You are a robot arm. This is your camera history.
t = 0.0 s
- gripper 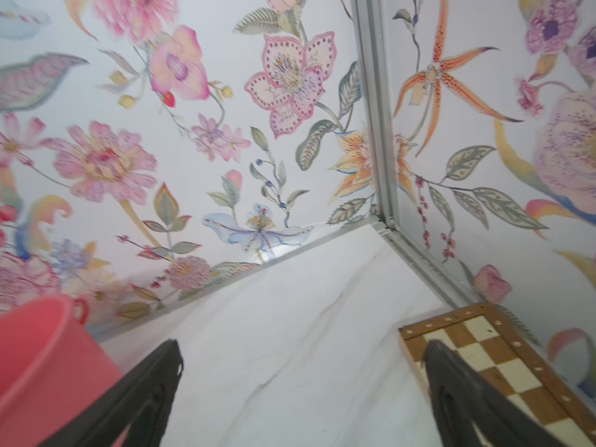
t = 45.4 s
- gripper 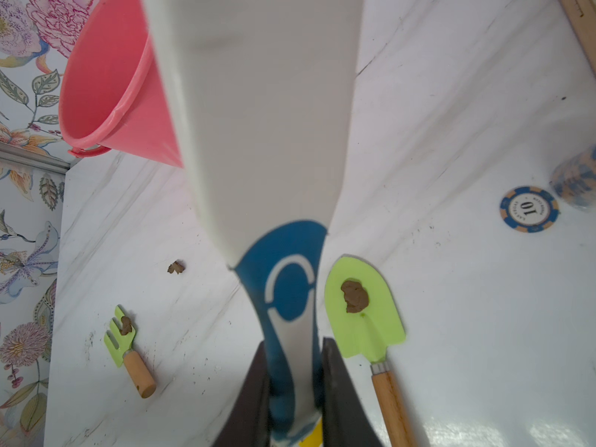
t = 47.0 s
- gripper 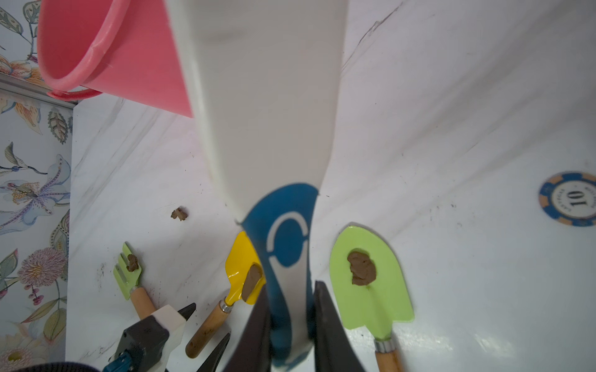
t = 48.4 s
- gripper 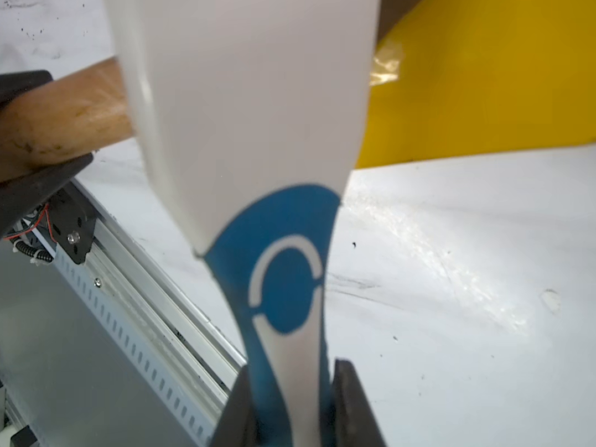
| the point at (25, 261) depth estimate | 471 millimeters |
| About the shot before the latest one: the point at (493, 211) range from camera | 188 millimeters |
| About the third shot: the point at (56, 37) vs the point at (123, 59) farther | The point at (56, 37) |
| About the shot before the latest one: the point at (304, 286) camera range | 68 millimeters |
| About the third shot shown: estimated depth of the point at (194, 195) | 360 millimeters |
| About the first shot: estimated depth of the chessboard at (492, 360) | 274 millimeters |
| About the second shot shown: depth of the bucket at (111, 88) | 378 millimeters |
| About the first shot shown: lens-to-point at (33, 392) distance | 263 millimeters |
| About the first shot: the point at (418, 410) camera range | 288 millimeters |
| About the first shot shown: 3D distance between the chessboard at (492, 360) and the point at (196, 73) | 539 millimeters |
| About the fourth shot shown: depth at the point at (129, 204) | 320 millimeters |
